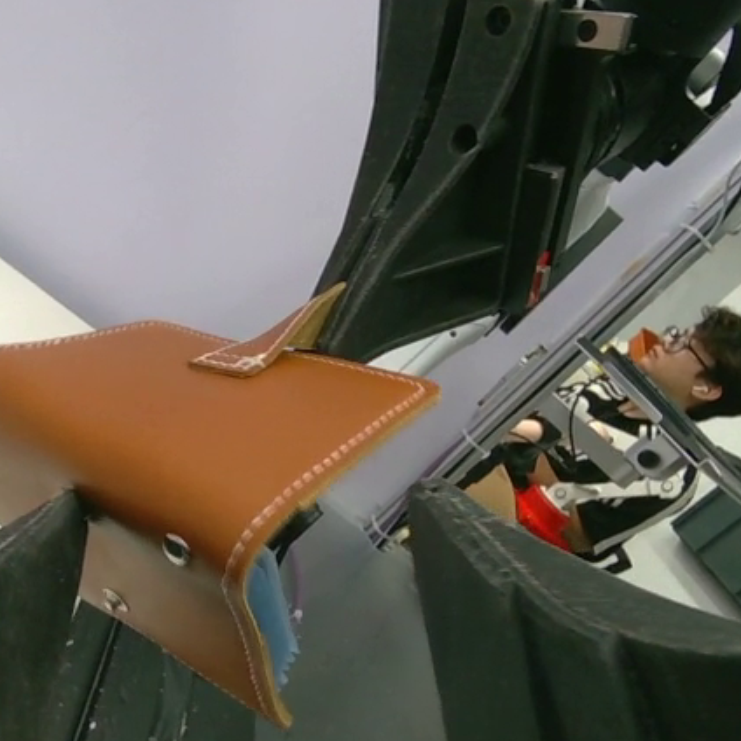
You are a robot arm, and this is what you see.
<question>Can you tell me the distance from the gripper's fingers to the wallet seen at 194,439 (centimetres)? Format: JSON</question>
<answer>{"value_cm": 2}</answer>
